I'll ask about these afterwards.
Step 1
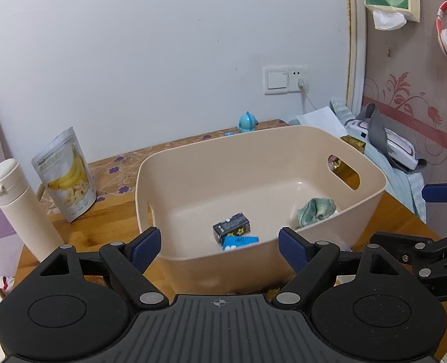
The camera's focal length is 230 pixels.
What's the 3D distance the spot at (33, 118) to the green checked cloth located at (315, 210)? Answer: Somewhere around 67.1 centimetres.
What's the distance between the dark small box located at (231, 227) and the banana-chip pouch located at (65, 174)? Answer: About 31.9 centimetres apart.
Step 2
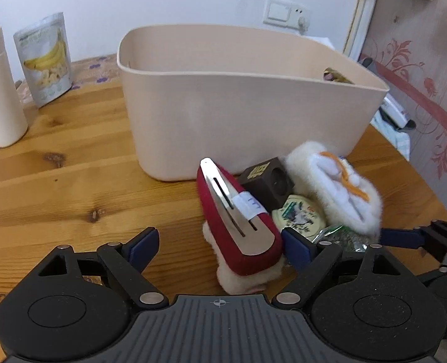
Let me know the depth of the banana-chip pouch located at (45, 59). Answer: It's roughly 26.6 centimetres from the lens.
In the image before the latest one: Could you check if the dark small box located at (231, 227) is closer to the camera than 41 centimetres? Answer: Yes.
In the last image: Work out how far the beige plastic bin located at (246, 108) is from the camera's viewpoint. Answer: 16.4 centimetres, roughly.
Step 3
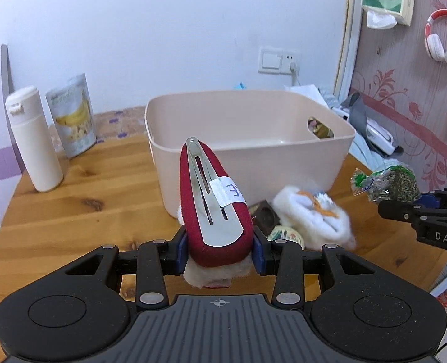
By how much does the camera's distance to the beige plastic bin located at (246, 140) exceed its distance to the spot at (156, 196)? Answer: Roughly 12.3 centimetres.
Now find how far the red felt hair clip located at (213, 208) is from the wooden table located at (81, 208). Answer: Close to 27.6 centimetres.
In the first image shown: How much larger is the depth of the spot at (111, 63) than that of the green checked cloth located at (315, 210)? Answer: That's about 17.8 centimetres.
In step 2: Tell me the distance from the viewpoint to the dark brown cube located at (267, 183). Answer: It's 18.0 centimetres away.
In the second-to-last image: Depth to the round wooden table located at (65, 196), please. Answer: That's 19.7 centimetres.
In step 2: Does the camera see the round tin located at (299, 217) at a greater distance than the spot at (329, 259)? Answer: Yes.
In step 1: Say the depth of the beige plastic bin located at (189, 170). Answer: About 35.9 centimetres.
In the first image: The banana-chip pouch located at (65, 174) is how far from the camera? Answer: That's 36.2 centimetres.
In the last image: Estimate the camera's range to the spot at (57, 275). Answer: Close to 6.2 centimetres.
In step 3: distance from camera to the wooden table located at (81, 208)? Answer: Approximately 30.7 centimetres.
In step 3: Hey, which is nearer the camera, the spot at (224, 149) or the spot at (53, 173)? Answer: Should be the spot at (224, 149).
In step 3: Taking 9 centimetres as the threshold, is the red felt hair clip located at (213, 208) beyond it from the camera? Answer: Yes.
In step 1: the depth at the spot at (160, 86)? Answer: About 54.8 centimetres.
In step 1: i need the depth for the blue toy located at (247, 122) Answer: Depth: 58.6 centimetres.
